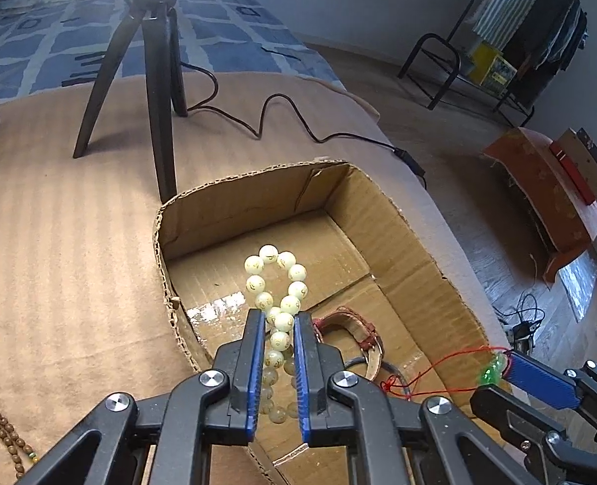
(1) how far away is the open cardboard box at (421, 251) from the camera in this shot
[a] 43.9 cm [b] 22.2 cm [c] 86.7 cm
Solution: [b]
(2) Where along the depth axis is pixel (514, 236), counting from the camera?
[a] 217.1 cm [b] 110.4 cm
Solution: [b]
(3) Depth estimate for pixel (61, 392), please.
[a] 27.2 cm [b] 6.5 cm [c] 13.4 cm [d] 55.6 cm
Solution: [c]
(4) Quick one: how much further out is pixel (349, 84) than pixel (143, 415)?
[a] 65.3 cm [b] 122.5 cm [c] 34.8 cm
Solution: [b]
(5) Of the two, pixel (497, 173) and pixel (342, 280), which is closest to the camera?
[a] pixel (342, 280) [b] pixel (497, 173)
Solution: [a]
(6) Camera distance of pixel (289, 177)?
[a] 8.4 cm [b] 13.7 cm [c] 22.2 cm [d] 5.2 cm
Solution: [c]
(7) Estimate the distance that separates the open cardboard box at (421, 251) and pixel (143, 415).
[a] 10.5 cm [b] 21.2 cm
Solution: [b]
